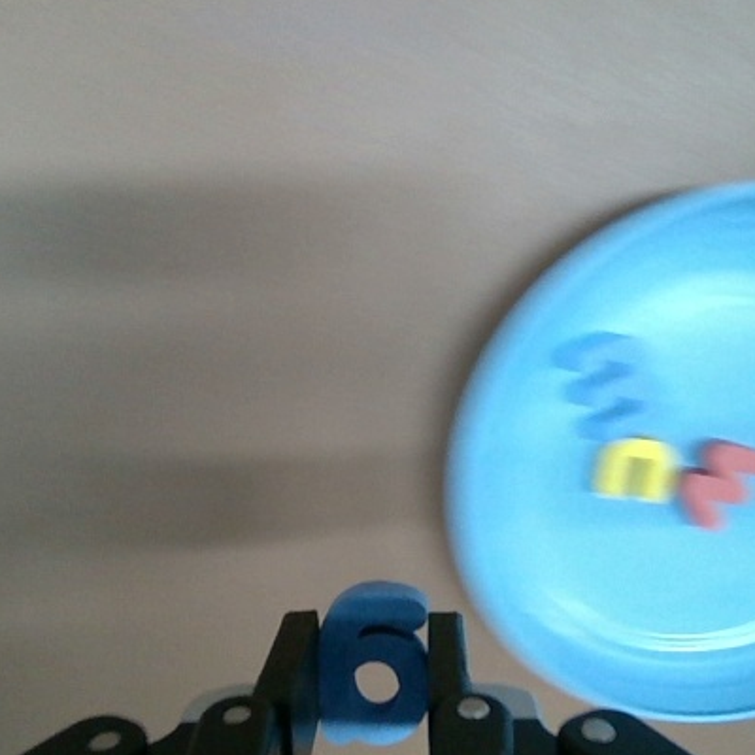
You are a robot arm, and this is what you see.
Q: With 12 o'clock as straight ahead, which is closer to the direction of the yellow letter at pixel 637,469 for a viewer at the camera looking where it looks: 9 o'clock or 3 o'clock?
A: 3 o'clock
Q: To tow the yellow letter at pixel 637,469 toward the nearer side edge of the picture, do you pull it right?
A: Yes
